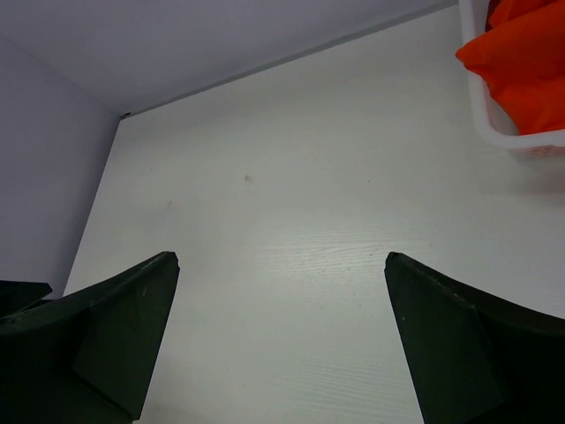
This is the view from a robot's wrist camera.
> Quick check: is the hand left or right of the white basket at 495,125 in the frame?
left
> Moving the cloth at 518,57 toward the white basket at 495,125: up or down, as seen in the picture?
down
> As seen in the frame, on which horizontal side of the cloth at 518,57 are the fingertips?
left
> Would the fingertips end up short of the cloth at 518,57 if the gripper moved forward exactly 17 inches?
no
